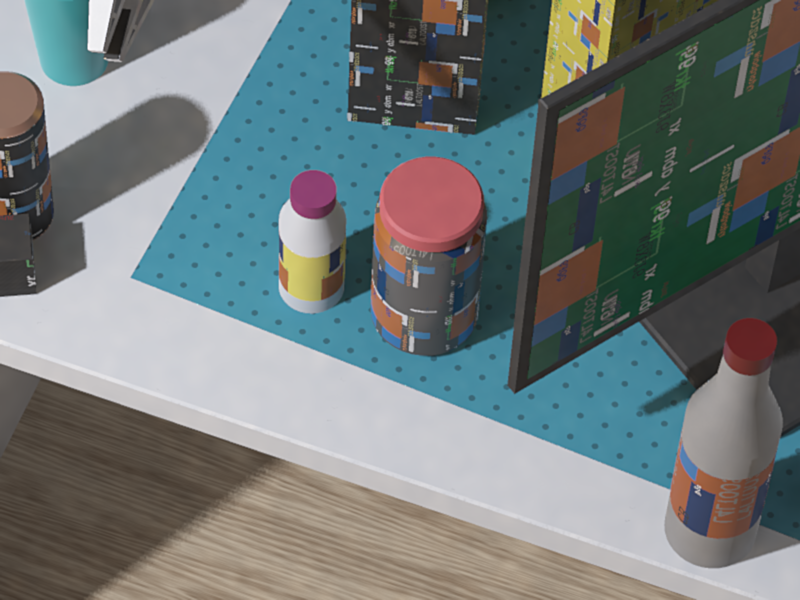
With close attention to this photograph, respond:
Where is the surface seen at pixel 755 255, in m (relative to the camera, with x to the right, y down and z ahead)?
(0.238, -0.030, 2.360)

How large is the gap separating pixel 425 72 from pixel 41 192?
10.73 inches

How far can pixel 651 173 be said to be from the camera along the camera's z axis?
82.80 inches

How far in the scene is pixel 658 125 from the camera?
2061 millimetres

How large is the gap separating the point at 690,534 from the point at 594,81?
38.9cm

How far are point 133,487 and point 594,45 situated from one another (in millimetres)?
1048

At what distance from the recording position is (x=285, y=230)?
229.9cm

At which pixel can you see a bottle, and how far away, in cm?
(312,244), 229.5 cm

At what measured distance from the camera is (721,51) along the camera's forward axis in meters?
2.039

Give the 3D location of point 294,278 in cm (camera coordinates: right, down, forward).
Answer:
(-7.0, -1.4, 233.3)

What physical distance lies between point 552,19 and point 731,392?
13.48 inches

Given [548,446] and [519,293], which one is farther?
[548,446]

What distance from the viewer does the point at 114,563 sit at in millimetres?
3185

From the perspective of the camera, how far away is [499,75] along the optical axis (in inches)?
97.44

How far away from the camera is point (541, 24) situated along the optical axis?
2500 millimetres

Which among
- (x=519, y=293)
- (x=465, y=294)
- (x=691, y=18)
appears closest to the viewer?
(x=691, y=18)

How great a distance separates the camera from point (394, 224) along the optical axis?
2.237m

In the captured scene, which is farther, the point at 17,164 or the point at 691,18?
the point at 17,164
